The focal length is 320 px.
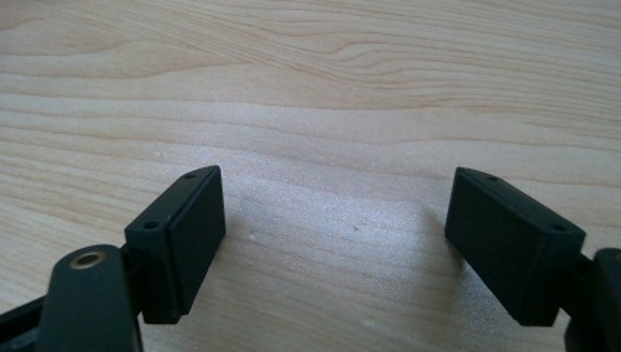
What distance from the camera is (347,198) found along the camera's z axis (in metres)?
0.108

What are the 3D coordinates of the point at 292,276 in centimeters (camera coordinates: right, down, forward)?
(-0.5, 3.0, 9.6)

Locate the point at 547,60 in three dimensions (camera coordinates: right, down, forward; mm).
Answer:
(105, -51, 140)

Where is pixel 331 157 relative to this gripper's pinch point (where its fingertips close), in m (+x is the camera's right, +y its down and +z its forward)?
(-0.001, -0.013, 0.003)

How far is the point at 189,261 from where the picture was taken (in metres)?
0.069

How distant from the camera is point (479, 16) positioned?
6.06 inches

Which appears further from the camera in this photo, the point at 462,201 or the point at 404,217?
the point at 404,217

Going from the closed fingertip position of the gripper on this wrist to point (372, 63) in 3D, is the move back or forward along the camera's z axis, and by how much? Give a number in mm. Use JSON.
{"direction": "forward", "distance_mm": 26}

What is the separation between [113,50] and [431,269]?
15.7cm

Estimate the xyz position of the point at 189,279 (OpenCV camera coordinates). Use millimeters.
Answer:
(-26, 22, 69)

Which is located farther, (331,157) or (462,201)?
(331,157)

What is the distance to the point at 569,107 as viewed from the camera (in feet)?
0.419

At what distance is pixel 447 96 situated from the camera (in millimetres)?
130

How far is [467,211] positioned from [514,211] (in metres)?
0.014

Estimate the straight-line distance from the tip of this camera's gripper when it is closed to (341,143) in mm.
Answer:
20

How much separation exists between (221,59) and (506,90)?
121 mm

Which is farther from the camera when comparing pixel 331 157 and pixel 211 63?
pixel 211 63

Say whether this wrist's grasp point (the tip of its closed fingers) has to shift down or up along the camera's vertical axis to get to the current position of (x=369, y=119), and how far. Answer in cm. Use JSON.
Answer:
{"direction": "up", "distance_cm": 2.8}

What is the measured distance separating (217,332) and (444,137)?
3.99 inches

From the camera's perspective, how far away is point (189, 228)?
0.227 feet

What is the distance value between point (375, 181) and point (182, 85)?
0.087m

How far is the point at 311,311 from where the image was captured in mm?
91

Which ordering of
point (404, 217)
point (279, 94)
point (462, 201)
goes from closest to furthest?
point (462, 201) → point (404, 217) → point (279, 94)

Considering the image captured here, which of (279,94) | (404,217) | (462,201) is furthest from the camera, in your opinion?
(279,94)

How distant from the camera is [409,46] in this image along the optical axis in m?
0.143

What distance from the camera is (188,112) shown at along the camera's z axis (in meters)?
0.125

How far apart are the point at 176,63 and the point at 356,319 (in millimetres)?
123
